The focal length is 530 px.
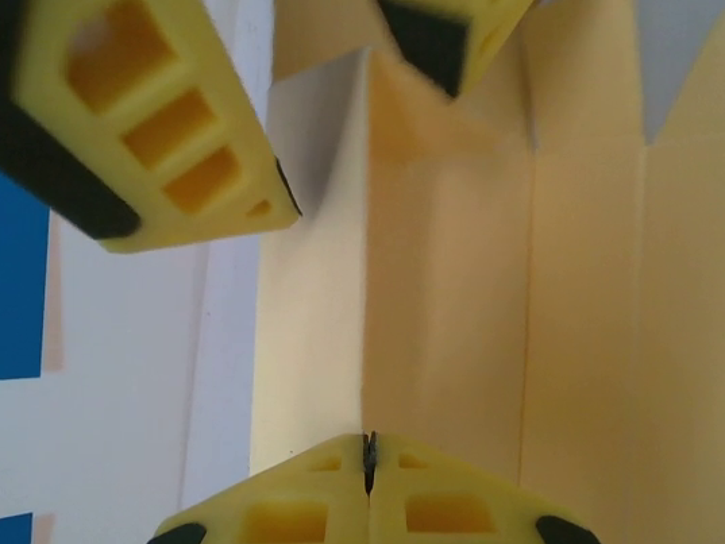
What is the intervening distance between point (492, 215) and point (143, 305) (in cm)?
38.4

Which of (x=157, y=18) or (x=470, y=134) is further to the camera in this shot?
(x=470, y=134)

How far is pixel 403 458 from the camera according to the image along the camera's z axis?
8.2 cm

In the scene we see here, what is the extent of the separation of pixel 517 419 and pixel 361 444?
10.0 centimetres

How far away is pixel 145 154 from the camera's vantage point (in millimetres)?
60

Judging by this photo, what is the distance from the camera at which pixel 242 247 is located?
16.01 inches

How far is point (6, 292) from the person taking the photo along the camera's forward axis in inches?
16.13

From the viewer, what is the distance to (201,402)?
47.9 centimetres

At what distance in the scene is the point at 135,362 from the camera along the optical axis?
1.554ft

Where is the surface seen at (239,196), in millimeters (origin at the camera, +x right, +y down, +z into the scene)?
(-18, -11, 79)

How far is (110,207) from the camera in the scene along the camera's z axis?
6.1cm

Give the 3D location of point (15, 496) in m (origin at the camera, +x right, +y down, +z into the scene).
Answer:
(-0.294, 0.190, 0.448)

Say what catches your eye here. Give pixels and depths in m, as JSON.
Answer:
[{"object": "paper box", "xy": [579, 294], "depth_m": 0.162}]

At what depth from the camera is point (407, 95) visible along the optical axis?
0.406 feet

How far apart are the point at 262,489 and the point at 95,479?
0.494 meters

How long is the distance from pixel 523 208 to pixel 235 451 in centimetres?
32.0

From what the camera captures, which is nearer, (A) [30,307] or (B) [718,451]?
(B) [718,451]

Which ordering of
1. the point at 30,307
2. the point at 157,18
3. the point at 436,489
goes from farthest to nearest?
the point at 30,307 → the point at 436,489 → the point at 157,18
